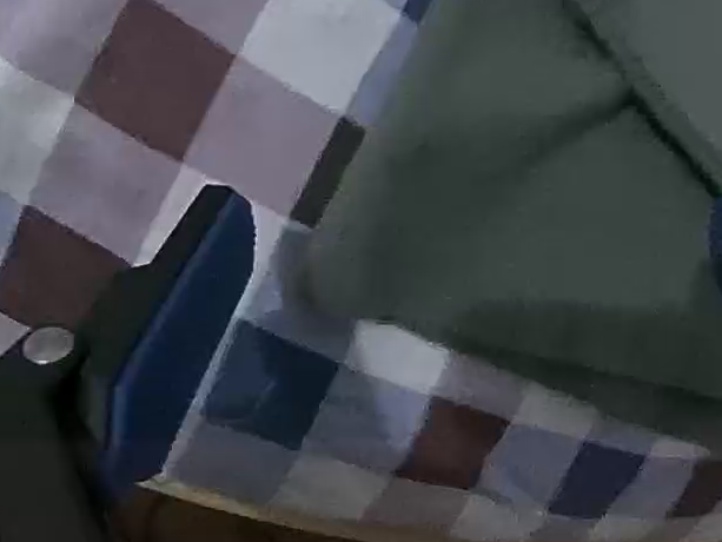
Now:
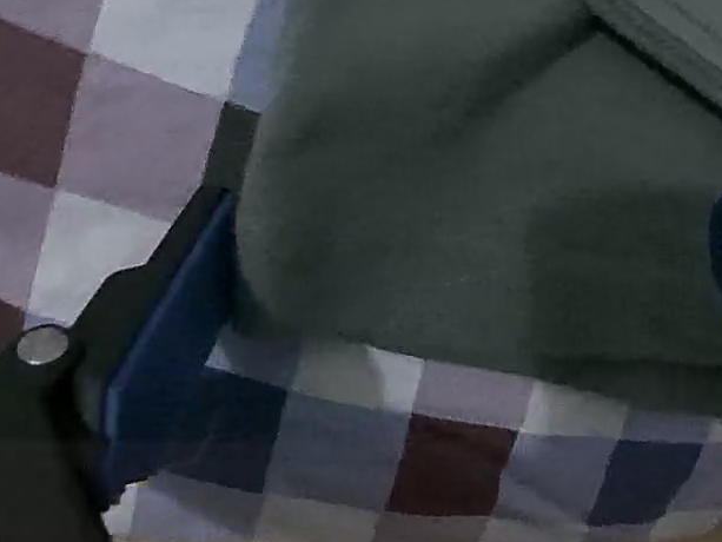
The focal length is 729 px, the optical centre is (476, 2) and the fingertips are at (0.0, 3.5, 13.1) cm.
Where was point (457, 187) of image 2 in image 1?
[506, 212]
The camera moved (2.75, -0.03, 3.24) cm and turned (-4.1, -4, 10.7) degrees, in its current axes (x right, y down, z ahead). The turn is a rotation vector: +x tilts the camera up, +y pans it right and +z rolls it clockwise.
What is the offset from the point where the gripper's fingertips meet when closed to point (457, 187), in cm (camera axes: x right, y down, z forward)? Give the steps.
Same point in image 1: (506, 212)
Lens distortion: small
Corrected for the turn = (506, 212) rotated by (4.1, 4, -10.7) degrees = (589, 144)
Parallax in x = 589 - 457 = 132 px
Pixels from centre = 589 - 476 = 113 px
Depth = (focal length × move right - pixels from centre × move ahead) / parallax = (729 × 2.75 - 113 × 3.24) / 132 = (2004.75 - 366.12) / 132 = 1638.63 / 132 = 12.4 cm
Right of the camera = (x - centre x) × depth / focal length = (457 - 476) × 12.4 / 729 = -0.3 cm
Down from the camera = (y - centre y) × depth / focal length = (187 - 2) × 12.4 / 729 = 3.1 cm
Offset = (right, down, depth) - fingertips = (-0.3, 3.1, 12.4) - (0.0, 3.5, 13.1) = (-0.3, -0.4, -0.7) cm
Between the fingers? yes
